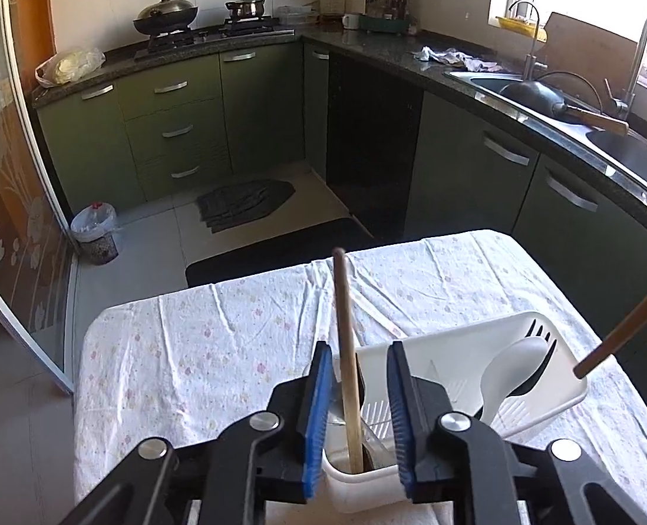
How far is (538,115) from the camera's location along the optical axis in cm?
68.2

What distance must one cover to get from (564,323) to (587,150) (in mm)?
443

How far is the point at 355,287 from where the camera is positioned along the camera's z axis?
422mm

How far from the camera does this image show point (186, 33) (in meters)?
1.437

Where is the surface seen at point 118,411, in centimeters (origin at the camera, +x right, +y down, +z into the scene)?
(-21.0, 14.7, 30.1)

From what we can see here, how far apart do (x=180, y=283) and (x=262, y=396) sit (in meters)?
1.239

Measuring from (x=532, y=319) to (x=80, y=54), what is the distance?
6.063 ft

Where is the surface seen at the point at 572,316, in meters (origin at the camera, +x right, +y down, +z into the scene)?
(0.311, 0.068, 0.375)

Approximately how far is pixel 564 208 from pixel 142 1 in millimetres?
2159

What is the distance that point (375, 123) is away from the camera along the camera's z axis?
3.941ft

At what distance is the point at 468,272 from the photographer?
43.9 cm

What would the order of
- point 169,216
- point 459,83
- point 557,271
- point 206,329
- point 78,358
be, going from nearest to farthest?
point 206,329 → point 557,271 → point 459,83 → point 78,358 → point 169,216

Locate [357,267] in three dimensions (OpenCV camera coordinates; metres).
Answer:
(0.042, 0.006, 0.447)

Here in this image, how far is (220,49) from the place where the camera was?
1.367 meters

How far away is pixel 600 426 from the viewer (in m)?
0.266

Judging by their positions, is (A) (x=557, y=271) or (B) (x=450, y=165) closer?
(A) (x=557, y=271)

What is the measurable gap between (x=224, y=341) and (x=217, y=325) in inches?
0.93

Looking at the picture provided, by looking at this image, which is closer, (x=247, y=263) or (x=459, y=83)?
(x=459, y=83)

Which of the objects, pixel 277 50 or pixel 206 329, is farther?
pixel 277 50

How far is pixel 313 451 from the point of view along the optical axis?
0.248 ft

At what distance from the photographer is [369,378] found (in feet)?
0.622

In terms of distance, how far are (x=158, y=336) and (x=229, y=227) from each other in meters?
1.372

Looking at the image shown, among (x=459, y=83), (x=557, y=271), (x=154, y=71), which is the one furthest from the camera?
(x=154, y=71)
